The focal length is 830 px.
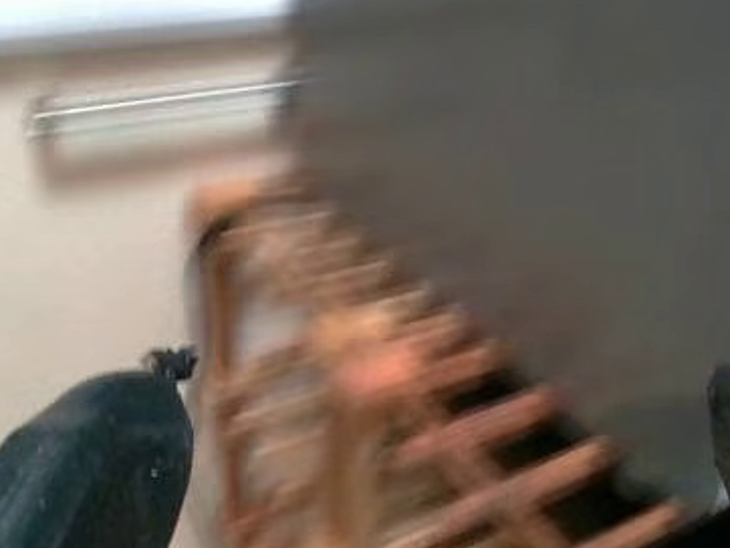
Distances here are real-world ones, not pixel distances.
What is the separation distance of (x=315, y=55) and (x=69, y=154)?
0.182 m

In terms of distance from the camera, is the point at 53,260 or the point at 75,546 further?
the point at 53,260

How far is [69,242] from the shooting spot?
602 mm

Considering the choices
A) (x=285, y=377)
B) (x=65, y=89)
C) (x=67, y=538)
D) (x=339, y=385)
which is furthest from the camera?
(x=285, y=377)

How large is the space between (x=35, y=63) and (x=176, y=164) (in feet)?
0.397

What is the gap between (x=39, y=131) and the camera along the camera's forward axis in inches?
21.78

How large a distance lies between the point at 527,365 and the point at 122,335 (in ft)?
1.178

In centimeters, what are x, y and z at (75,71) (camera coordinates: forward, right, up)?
(54.8, -19.0, 13.3)

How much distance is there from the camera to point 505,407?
0.432 meters

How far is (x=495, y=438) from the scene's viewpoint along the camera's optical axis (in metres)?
0.411

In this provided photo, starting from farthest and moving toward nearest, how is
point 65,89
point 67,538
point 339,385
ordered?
point 65,89 → point 339,385 → point 67,538

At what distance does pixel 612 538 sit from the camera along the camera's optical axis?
1.177ft

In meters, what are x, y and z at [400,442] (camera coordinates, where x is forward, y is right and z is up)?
(0.445, 0.019, -0.092)

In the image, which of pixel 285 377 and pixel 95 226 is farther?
pixel 285 377

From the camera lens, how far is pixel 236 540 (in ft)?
2.673

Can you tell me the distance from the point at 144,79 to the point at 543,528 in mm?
399

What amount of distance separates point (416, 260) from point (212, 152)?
0.200 meters

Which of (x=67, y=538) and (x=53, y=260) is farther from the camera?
(x=53, y=260)

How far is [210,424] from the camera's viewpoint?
746 mm

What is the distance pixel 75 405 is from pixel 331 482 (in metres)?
0.442

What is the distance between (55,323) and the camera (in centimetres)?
62.7

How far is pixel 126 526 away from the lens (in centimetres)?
7.8

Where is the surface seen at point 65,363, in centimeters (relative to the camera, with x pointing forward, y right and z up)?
(64.8, -23.6, -7.1)
